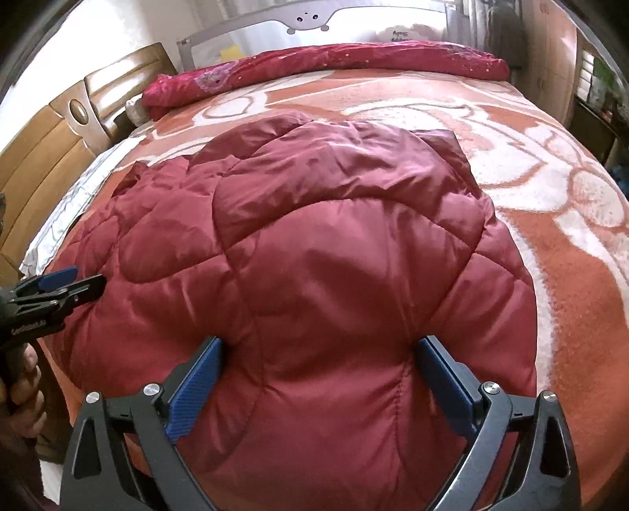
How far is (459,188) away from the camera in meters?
0.144

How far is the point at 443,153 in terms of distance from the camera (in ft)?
0.525

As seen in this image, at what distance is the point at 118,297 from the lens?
0.106m

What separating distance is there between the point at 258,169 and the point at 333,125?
7.9 cm

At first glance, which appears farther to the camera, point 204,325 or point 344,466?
point 204,325

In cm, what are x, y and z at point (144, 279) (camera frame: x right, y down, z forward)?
(-10.1, 0.5, 11.3)

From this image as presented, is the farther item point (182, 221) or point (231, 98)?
point (231, 98)

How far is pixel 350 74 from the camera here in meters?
0.636

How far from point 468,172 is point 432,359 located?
152 millimetres

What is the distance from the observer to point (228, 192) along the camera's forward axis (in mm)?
142

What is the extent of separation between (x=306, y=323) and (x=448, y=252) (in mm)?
81

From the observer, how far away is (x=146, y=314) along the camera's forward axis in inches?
4.08

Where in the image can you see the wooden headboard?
(47, 157)

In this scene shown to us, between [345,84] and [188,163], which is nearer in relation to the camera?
[188,163]

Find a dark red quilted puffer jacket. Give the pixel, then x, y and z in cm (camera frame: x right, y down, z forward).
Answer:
(334, 256), at (0.7, -0.6, 10.8)

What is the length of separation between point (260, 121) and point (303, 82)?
2.157 ft

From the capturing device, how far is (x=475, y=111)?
0.387 m

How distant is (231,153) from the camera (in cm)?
18.4

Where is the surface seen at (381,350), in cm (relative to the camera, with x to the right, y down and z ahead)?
(2.8, 3.6, 10.1)
